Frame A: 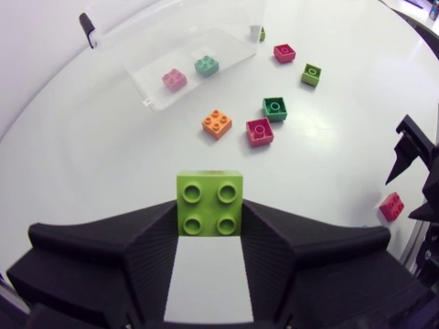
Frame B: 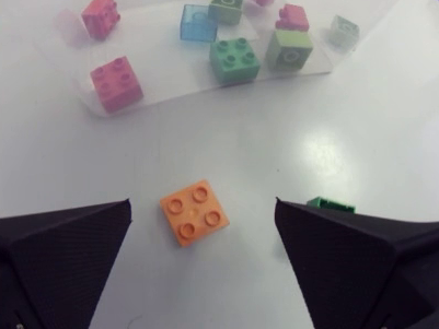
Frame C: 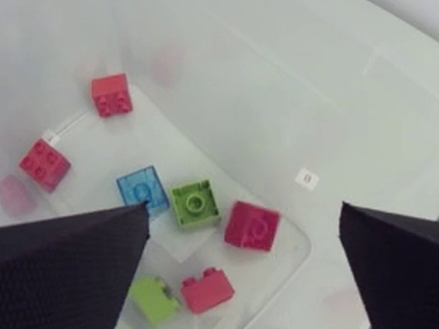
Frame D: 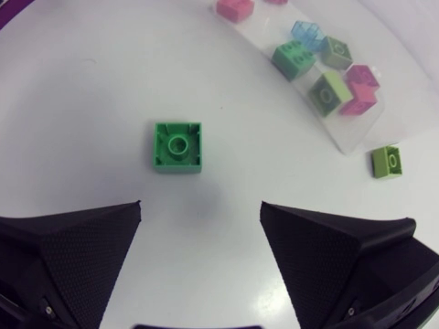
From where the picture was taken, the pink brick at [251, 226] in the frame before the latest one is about 267 millimetres away.
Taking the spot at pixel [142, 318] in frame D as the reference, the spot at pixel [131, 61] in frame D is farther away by 50 millimetres.
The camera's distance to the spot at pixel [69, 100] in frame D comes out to 153 millimetres.
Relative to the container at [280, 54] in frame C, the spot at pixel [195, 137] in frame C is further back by 126 millimetres.
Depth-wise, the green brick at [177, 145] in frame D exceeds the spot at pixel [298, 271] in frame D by 73 millimetres.
